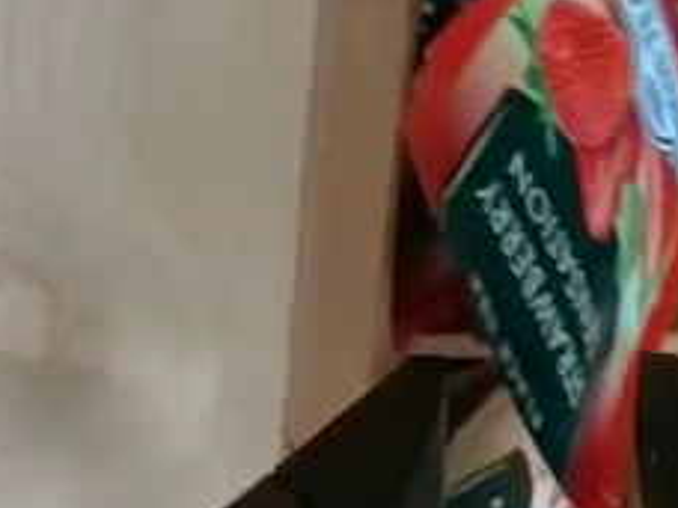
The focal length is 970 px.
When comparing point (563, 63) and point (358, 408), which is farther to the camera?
point (563, 63)

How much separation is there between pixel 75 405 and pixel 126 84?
5.7cm

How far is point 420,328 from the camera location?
0.421 feet

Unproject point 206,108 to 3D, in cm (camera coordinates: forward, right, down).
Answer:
(16.6, -2.2, -2.5)

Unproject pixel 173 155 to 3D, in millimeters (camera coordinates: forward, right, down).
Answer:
(166, -28, -17)

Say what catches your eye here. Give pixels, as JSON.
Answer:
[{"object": "tray", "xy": [358, 43]}, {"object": "red tea sachet", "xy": [569, 164]}]

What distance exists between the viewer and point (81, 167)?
0.163m

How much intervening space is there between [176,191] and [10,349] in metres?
0.038

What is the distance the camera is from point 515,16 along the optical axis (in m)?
0.115

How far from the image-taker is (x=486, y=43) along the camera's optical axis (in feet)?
0.369

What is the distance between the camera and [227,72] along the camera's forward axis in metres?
0.165

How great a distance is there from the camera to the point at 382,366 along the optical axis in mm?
131

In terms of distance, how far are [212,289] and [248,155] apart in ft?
0.082

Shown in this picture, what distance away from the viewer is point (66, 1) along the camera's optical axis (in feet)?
0.508

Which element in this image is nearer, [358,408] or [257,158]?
[358,408]

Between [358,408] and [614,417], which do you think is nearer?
[358,408]

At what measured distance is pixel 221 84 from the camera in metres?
0.165

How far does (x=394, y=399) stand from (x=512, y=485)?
0.207 feet
